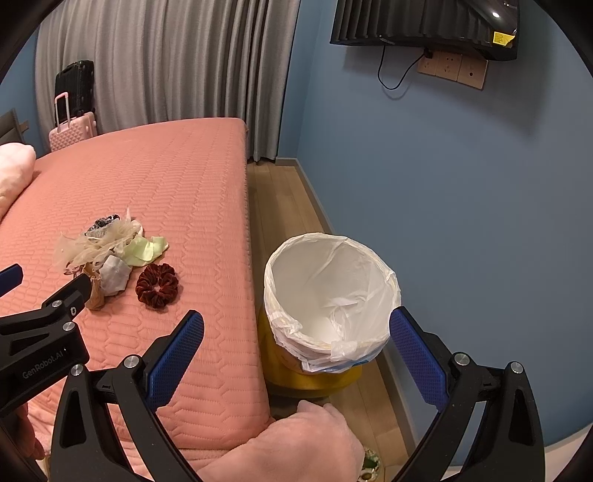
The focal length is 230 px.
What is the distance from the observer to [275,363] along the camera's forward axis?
493mm

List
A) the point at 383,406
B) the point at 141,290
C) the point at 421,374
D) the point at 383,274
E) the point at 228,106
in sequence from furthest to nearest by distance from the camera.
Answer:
the point at 228,106, the point at 383,406, the point at 383,274, the point at 141,290, the point at 421,374

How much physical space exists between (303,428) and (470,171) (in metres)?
0.57

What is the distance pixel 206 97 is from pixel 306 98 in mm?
728

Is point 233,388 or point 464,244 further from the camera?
point 464,244

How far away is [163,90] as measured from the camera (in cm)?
115.9

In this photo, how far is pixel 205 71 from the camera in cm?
111.5

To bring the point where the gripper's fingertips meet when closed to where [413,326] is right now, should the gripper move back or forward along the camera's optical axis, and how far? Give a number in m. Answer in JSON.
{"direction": "back", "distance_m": 0.040}

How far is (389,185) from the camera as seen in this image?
0.69 meters

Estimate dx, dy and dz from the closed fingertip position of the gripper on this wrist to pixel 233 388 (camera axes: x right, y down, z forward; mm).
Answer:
(-89, 155, 136)

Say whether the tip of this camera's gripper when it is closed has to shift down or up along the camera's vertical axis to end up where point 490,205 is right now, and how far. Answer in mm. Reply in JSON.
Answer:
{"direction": "up", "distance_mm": 125}

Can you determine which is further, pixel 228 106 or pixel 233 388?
pixel 228 106

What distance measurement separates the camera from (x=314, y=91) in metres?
1.26

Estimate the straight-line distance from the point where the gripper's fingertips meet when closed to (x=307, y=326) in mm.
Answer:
404

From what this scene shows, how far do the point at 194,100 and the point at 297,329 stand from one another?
1720mm

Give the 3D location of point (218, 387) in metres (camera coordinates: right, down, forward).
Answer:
(-0.108, 0.190, 0.259)

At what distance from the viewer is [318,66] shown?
1151 millimetres

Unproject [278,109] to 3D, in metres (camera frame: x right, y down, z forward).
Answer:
(-0.142, -1.045, 1.496)

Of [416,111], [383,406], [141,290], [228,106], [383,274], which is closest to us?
[141,290]

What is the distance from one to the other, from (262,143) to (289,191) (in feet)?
1.70

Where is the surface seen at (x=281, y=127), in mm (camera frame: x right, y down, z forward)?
(-121, -941, 1609)

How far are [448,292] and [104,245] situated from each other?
2.408 feet

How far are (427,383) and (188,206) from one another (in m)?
0.56

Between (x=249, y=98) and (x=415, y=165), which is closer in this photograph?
(x=415, y=165)

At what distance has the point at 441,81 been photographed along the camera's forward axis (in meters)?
0.38

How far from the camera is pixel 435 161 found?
481 millimetres

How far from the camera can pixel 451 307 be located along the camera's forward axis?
46.1 centimetres
